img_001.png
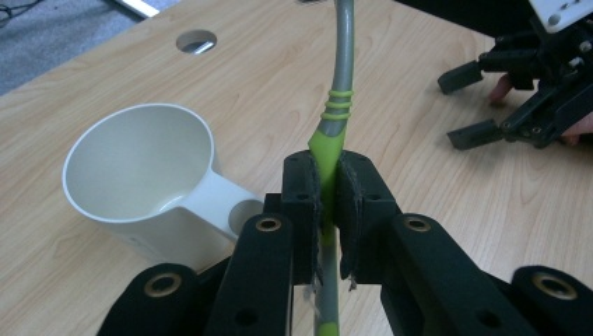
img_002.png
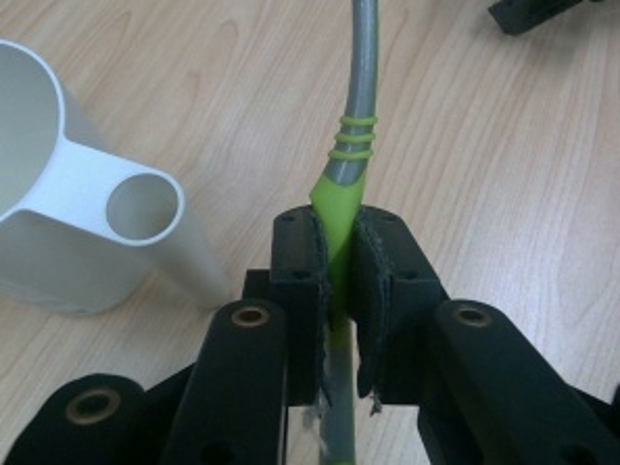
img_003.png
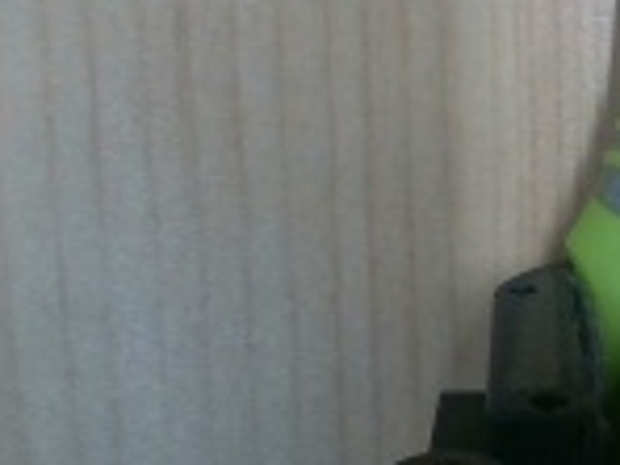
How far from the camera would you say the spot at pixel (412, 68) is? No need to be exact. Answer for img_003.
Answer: approximately 0.10 meters
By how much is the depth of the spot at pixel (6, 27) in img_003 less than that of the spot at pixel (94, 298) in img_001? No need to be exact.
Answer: 0.09 meters
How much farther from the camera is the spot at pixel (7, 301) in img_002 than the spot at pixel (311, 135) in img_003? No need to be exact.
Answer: 0.10 meters
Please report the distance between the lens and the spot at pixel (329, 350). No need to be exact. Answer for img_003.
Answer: approximately 0.11 meters
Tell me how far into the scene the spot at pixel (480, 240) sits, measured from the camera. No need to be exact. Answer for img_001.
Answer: approximately 0.24 meters
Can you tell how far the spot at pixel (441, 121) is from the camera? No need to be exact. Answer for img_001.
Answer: approximately 0.31 meters
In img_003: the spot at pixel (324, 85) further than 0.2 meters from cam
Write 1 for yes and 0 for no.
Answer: 0
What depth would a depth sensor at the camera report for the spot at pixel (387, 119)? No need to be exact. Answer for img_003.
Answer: approximately 0.11 meters
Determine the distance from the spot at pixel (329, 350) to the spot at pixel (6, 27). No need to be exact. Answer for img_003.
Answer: approximately 0.05 meters
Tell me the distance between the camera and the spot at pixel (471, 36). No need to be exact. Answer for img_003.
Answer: approximately 0.10 meters
